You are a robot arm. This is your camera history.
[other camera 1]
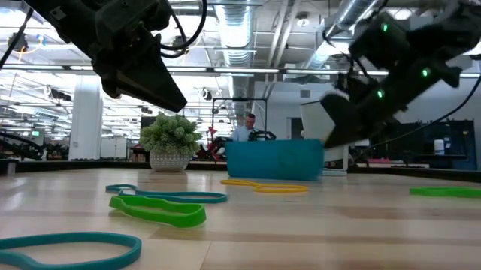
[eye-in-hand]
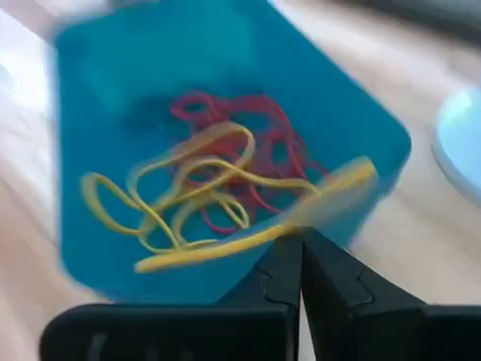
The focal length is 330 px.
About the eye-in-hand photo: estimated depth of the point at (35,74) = 29.3cm
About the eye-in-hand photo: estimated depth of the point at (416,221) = 17.4cm
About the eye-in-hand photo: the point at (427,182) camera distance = 18.8cm
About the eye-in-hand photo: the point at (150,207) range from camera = 18.7cm
